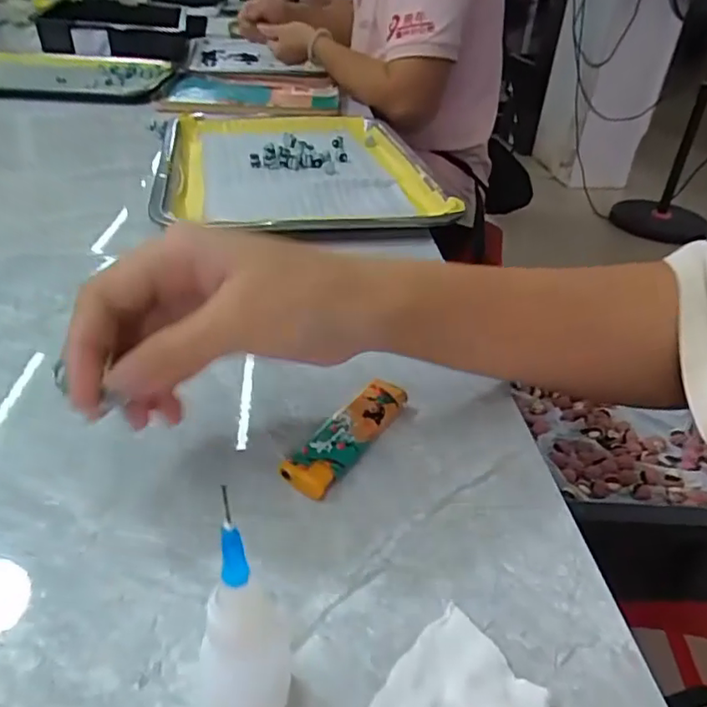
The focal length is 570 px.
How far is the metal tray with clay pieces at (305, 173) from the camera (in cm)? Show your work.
Endpoints: (150, 197), (463, 201)
True size ≈ 31.7 cm
Apparent size = √((463 − 150)² + (201 − 197)²) = 313 px
Depth = focal length × true size / apparent size = 570 × 31.7 / 313 = 57.7 cm
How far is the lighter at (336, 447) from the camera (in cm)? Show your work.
Endpoints: (393, 384), (294, 488)
True size ≈ 6.8 cm
Apparent size = √((393 − 294)² + (488 − 384)²) = 144 px
Depth = focal length × true size / apparent size = 570 × 6.8 / 144 = 26.9 cm
